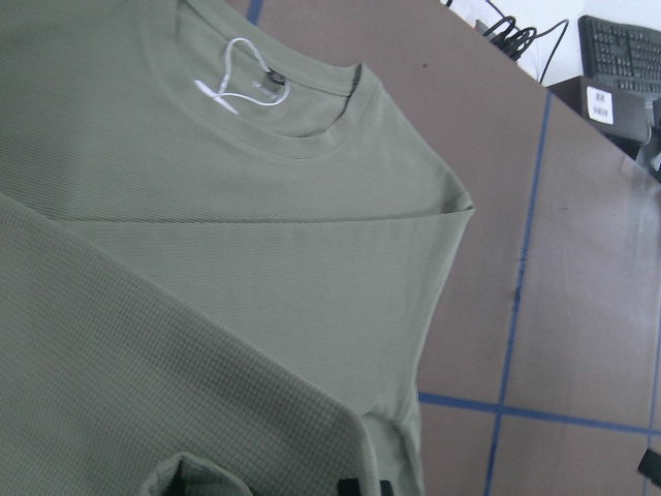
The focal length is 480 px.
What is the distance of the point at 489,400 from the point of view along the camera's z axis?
53.3 centimetres

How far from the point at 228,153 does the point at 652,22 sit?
1118mm

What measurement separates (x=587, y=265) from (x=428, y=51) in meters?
0.380

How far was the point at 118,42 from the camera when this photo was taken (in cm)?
32.1

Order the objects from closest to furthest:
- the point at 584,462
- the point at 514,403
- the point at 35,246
the point at 35,246 < the point at 514,403 < the point at 584,462

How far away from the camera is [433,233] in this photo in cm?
48.8

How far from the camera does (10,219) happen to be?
0.752 feet

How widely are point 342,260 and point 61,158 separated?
0.226 metres

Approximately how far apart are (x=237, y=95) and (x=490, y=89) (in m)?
0.321

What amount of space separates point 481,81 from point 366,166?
0.679 ft

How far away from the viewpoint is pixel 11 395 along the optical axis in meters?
0.209

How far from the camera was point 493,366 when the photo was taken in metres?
0.539

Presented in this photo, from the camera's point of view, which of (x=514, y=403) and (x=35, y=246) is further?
(x=514, y=403)

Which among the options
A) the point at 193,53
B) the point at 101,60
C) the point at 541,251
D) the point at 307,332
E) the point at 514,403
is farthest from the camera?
the point at 541,251

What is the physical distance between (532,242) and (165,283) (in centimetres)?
44.6

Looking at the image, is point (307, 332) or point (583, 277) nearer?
point (307, 332)

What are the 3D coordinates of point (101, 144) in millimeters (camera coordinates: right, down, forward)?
(-150, -70, 314)

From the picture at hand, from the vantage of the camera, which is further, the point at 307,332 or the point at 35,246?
the point at 307,332

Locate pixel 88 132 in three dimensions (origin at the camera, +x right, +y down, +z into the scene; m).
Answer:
(-0.156, -0.076, 0.309)

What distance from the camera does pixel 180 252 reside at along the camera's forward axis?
1.112 ft

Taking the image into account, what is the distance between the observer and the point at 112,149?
1.041 feet

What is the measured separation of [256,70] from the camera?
1.253ft

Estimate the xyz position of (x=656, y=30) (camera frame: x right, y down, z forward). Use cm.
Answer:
(70.3, -47.6, 102.9)
